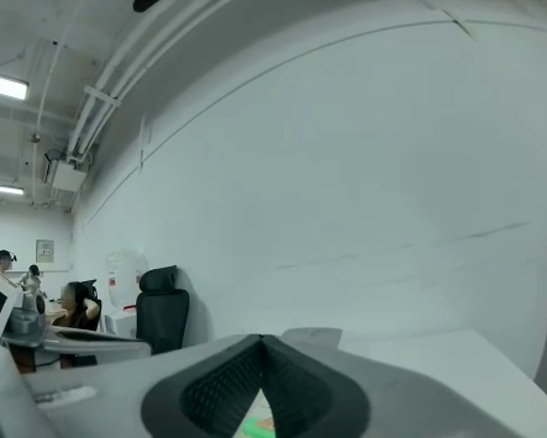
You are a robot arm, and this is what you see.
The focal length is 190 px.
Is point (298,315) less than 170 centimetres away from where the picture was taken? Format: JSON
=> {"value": true}
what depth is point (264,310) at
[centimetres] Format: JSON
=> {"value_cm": 74.8}
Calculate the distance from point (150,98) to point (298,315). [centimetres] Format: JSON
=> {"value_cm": 255.4}
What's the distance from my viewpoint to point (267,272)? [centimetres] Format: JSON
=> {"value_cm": 77.2}
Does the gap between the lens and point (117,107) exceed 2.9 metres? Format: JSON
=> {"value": false}
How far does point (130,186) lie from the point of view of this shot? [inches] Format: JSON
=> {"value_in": 59.9}
